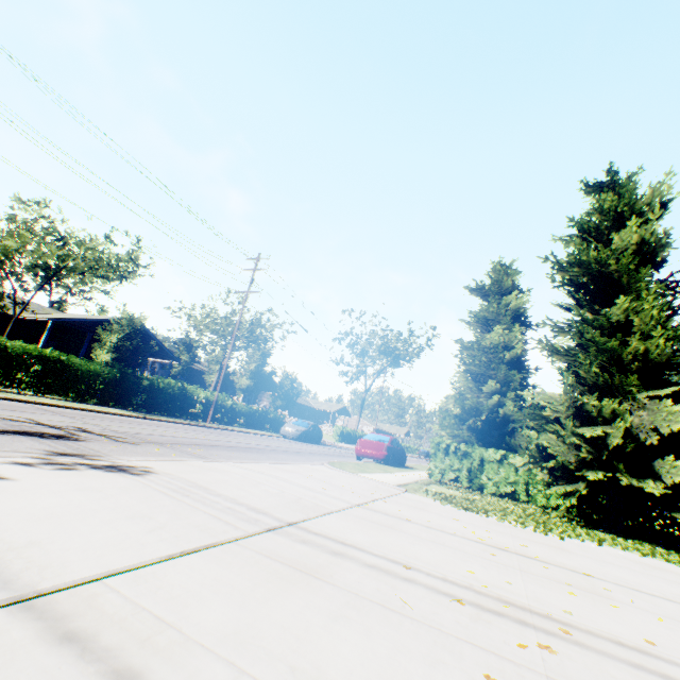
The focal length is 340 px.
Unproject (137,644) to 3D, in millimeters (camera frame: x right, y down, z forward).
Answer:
(-966, 1453, 1623)

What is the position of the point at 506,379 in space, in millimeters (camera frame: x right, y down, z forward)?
(8039, 1926, 16438)

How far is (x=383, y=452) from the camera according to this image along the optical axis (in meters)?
17.4

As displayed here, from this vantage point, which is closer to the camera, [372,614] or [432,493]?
[372,614]

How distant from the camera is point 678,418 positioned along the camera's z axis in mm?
8250

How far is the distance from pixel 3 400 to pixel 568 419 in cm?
1784

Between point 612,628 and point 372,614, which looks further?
point 612,628

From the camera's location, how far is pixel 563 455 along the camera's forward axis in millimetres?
10070

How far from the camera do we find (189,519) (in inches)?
135

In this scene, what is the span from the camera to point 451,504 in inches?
338

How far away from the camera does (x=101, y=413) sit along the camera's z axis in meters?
13.6

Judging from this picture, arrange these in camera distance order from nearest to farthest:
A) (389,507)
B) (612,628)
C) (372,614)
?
(372,614), (612,628), (389,507)

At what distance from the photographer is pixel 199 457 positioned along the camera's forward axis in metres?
7.54

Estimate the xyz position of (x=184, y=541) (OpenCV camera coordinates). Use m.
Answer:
(-1.33, 1.72, 2.91)

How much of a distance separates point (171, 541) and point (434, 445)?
13.6 metres

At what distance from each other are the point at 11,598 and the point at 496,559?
4897mm

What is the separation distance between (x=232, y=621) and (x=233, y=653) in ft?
0.93

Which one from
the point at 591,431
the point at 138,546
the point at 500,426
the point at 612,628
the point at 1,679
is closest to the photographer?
the point at 1,679

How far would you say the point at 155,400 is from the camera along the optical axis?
19.8m

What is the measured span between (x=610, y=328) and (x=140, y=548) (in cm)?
1271

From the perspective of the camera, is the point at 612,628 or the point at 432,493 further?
the point at 432,493

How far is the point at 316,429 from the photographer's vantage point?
27.9m

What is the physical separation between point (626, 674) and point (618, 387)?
980 cm
